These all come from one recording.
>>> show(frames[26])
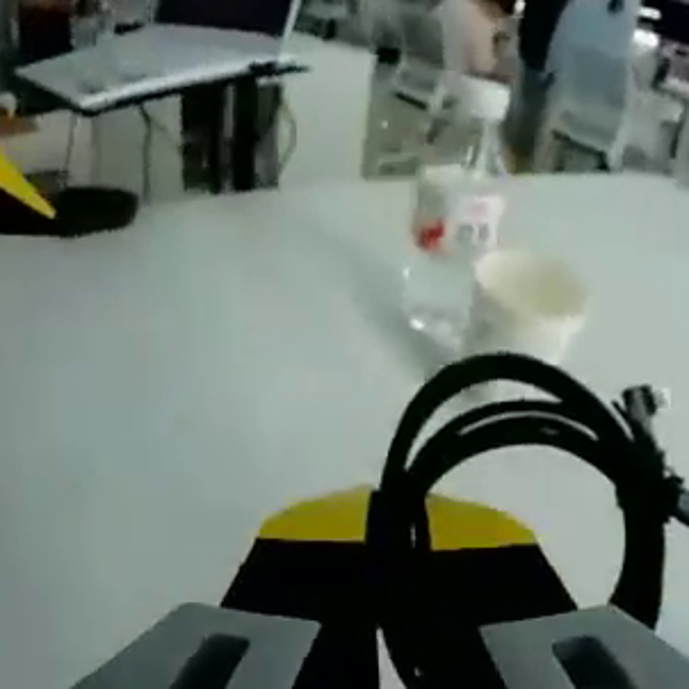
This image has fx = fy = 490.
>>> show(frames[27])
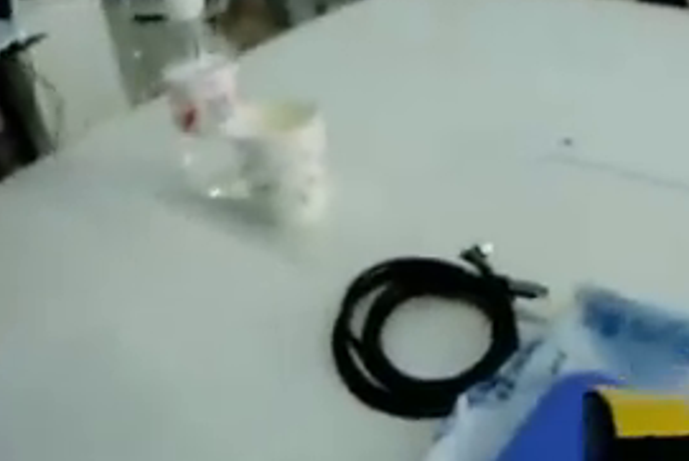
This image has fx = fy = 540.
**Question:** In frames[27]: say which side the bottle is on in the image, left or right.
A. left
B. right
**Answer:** A

